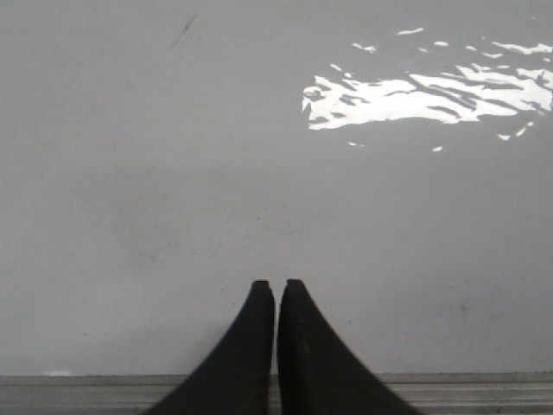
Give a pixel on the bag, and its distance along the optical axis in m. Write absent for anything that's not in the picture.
absent

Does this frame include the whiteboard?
yes

